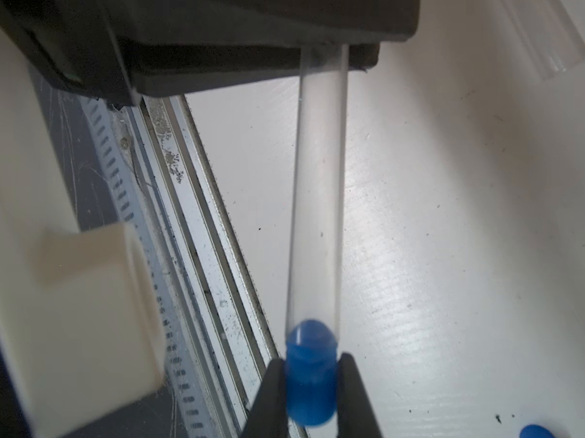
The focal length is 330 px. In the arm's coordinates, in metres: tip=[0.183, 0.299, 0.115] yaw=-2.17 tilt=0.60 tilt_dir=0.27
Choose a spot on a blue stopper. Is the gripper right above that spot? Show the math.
Blue stopper: pixel (312, 407)
Going straight down, the gripper lands at: (390, 268)
Offset right in the image ~ 0.007 m, after correcting for the viewing angle (in raw pixels, the point is left of the landing spot)
Offset up in the image ~ 0.001 m
Image right, in the arm's axes = (cos(yaw), sin(yaw)) = (cos(-2.17), sin(-2.17)) = (-0.564, -0.826)
Image up, in the arm's axes = (-sin(yaw), cos(yaw)) = (0.826, -0.564)
Move = offset right * image right + offset up * image up = 0.007 * (-0.564, -0.826) + 0.001 * (0.826, -0.564) = (-0.003, -0.006) m
Target = tip + move = (0.183, 0.299) + (-0.003, -0.006) = (0.180, 0.293) m
Length of the move = sqrt((-0.003)**2 + (-0.006)**2) = 0.007 m
Lined up (within 0.02 m)? 0.007 < 0.02, so yes
